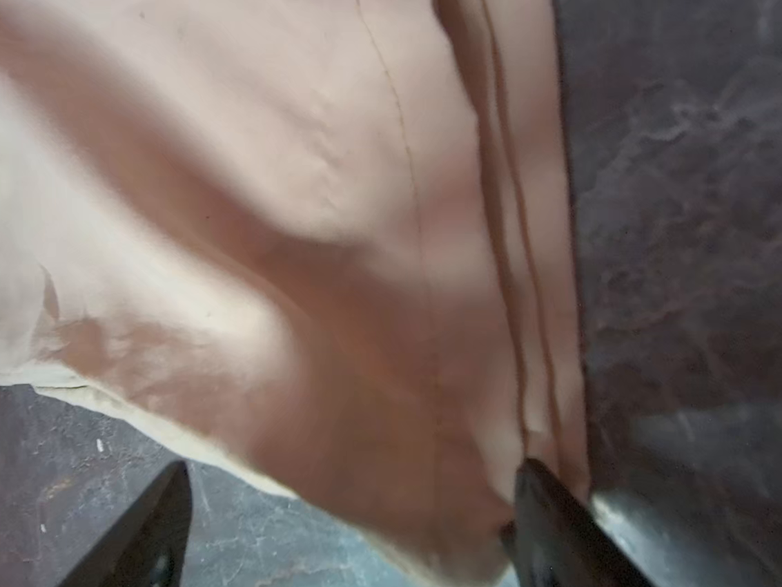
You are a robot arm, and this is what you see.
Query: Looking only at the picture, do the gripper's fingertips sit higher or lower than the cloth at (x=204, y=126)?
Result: In the picture, the gripper's fingertips appear lower than the cloth at (x=204, y=126).
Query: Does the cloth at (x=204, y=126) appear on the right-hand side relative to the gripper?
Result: No.
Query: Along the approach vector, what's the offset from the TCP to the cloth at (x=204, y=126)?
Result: Roughly 8.9 cm ahead of the tips.
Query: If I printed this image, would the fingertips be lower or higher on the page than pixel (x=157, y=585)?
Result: In the image, the fingertips appear higher than pixel (x=157, y=585).
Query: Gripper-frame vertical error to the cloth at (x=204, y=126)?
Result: It's 4.6 cm up in the gripper's frame.
